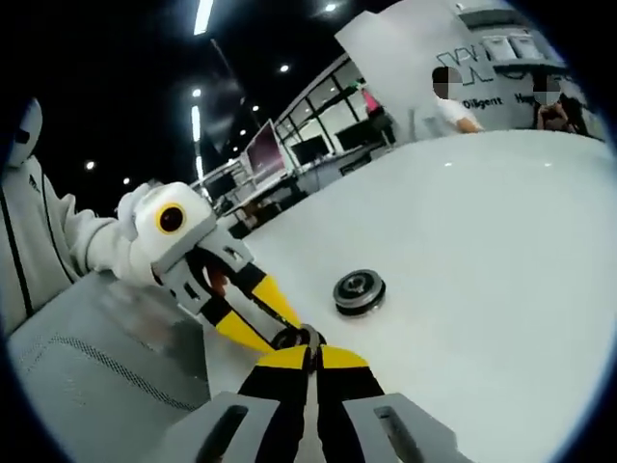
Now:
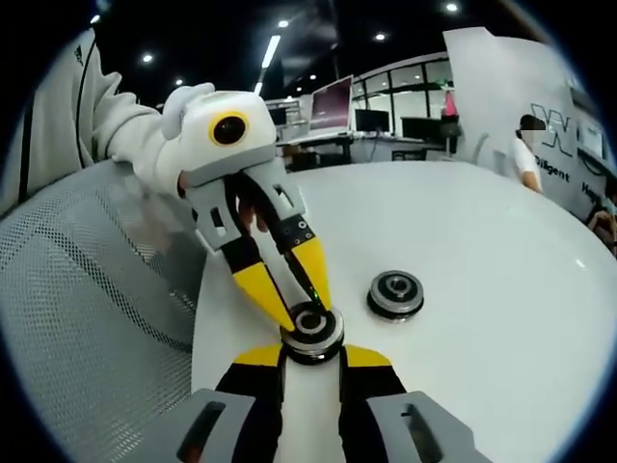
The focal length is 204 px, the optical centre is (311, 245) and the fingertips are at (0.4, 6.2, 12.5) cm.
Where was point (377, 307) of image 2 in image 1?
[343, 308]
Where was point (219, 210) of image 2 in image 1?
[189, 283]
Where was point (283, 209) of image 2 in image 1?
[236, 263]
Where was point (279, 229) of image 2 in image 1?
[238, 280]
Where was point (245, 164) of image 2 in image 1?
[195, 240]
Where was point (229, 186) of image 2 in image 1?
[191, 261]
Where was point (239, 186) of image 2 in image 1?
[199, 259]
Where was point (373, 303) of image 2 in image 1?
[339, 307]
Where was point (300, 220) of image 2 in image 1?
[252, 267]
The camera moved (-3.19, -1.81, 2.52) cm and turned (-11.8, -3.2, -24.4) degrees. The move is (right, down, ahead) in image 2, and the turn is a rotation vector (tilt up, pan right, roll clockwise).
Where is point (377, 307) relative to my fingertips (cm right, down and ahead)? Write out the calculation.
Match in image 1: (343, 308)
Lens distortion: too large to triangulate
Estimated depth: about 13.7 cm
Right of the camera: about 4.8 cm
Down from the camera: about 4.5 cm
Offset = (right, down, depth) - fingertips = (4.8, 4.5, 13.7) - (0.4, 6.2, 12.5) = (4.4, -1.7, 1.2) cm
Between the fingers? maybe
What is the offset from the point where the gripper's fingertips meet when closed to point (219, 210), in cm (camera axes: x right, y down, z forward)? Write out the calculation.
Match in image 1: (189, 283)
Lens distortion: noticeable, but triangulation still works here
Corrected for the turn = (189, 283) rotated by (11.8, 3.2, 24.4) degrees = (207, 191)
Parallax in y = 191 - 210 = -19 px
Pixels from centre = 191 - 245 = -54 px
Depth = (focal length * move down - pixels from centre * move ahead) / parallax = (204 * (-1.81) - (-54) * 2.52) / (-19) = (-369.24 - (-136.08)) / (-19) = -233.16 / (-19) = 12.3 cm
Right of the camera: about -6.0 cm
Down from the camera: about -2.3 cm
Offset = (right, down, depth) - fingertips = (-6.0, -2.3, 12.3) - (0.4, 6.2, 12.5) = (-6.4, -8.5, -0.2) cm
Between the fingers? no
